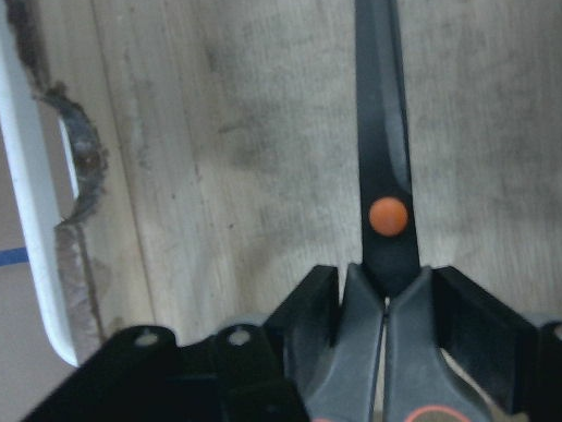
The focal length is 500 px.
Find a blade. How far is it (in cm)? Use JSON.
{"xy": [391, 261], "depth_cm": 13.7}
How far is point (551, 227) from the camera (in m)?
0.207
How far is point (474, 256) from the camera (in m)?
0.210
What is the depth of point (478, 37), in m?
0.206
